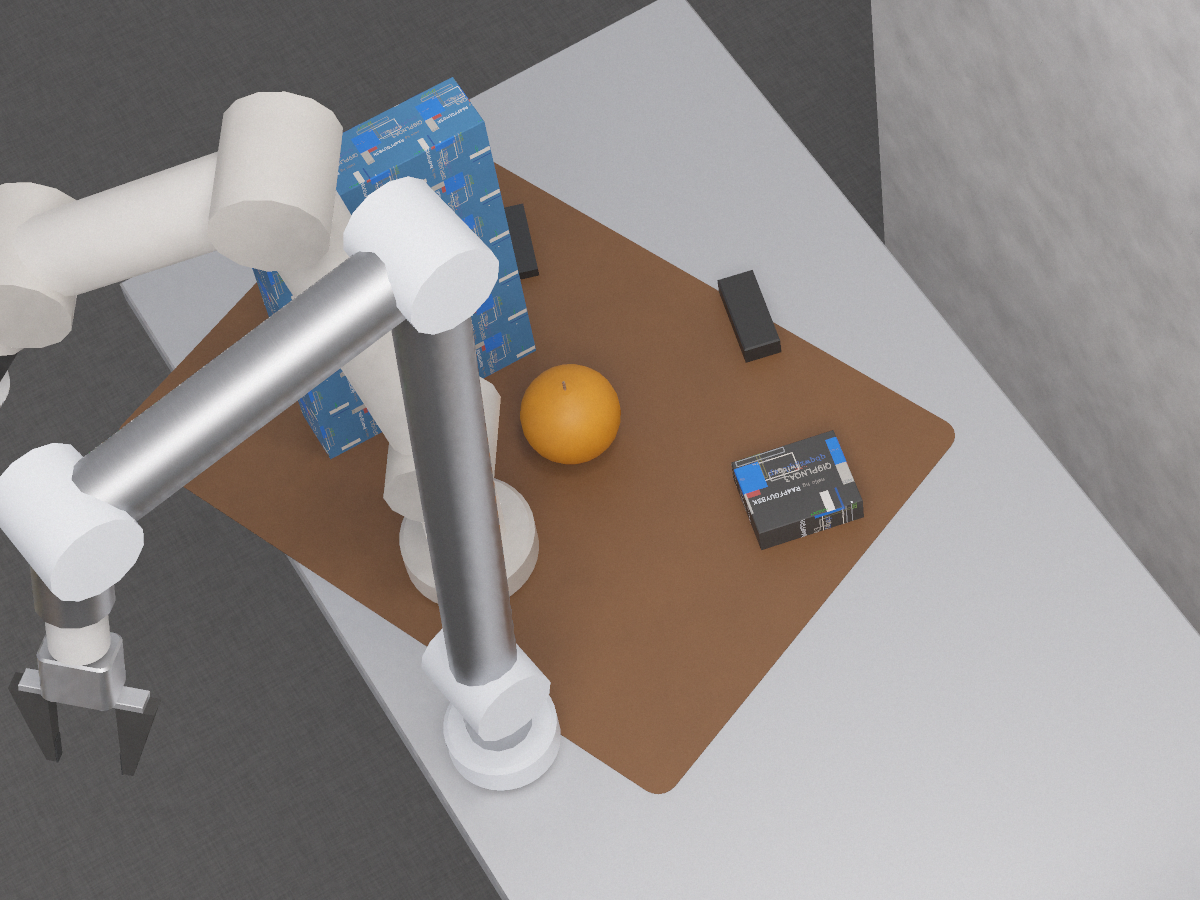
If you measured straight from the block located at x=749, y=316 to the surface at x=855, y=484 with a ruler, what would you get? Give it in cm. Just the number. 19
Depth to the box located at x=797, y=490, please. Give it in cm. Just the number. 262
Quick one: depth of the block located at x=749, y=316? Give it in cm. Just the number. 272
